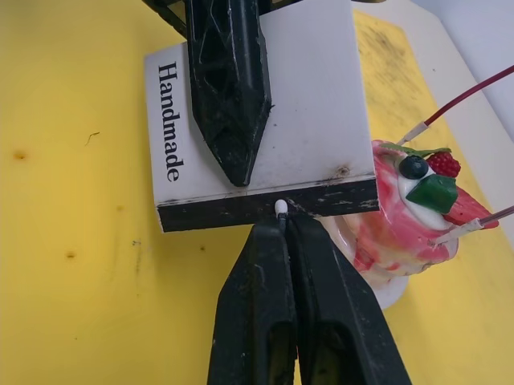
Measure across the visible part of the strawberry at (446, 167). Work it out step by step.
Actual size ≈ 1.8 cm
Endpoints: (435, 153), (455, 177)
Apparent size = sqrt((455 - 435)^2 + (177 - 153)^2) = 31 px
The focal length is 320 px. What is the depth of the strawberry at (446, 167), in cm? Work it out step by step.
Distance from the camera = focal length * actual size / apparent size = 320 * 1.8 / 31 = 18.6 cm
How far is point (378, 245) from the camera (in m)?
0.176
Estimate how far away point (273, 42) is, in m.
0.110
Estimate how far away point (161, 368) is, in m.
0.146
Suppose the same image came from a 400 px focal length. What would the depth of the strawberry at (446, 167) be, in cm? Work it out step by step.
Distance from the camera = focal length * actual size / apparent size = 400 * 1.8 / 31 = 23.2 cm
